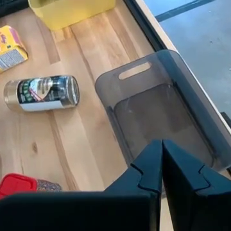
Q: Who is nearer to the camera, pixel x=42, y=157 or pixel x=208, y=24? Reply in plain English.
A: Comparing pixel x=42, y=157 with pixel x=208, y=24, the nearer to the camera is pixel x=42, y=157.
Q: Give me the direct distance from pixel x=87, y=104 to the grey bin located at x=165, y=109. (in meters) Reply in plain English.
A: In the real scene, pixel x=87, y=104 and the grey bin located at x=165, y=109 are separated by 0.147 m, point to point.
Q: Report the point-to-point distance between pixel x=26, y=20 and pixel x=113, y=145. (in meters) Reply in plain English.
A: Straight-line distance, pixel x=26, y=20 to pixel x=113, y=145: 0.391 m.
